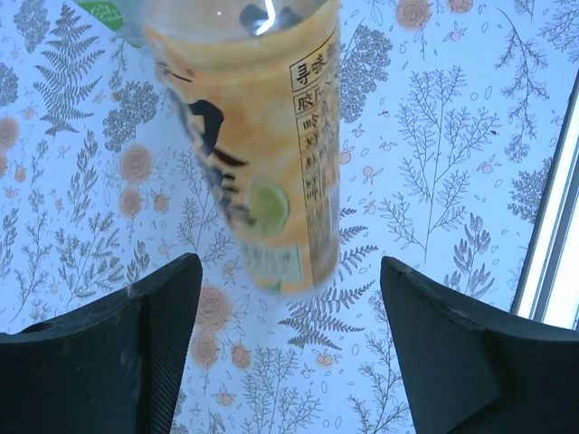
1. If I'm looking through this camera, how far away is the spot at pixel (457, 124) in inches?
11.8 inches
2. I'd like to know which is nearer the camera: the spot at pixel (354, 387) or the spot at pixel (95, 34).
The spot at pixel (354, 387)
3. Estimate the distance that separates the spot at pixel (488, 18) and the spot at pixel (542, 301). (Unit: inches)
9.3 inches
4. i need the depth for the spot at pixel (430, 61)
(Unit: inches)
12.1 inches
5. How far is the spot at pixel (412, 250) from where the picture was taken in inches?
12.0 inches
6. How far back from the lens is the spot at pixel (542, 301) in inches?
10.9 inches
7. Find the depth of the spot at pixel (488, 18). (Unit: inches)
11.6 inches
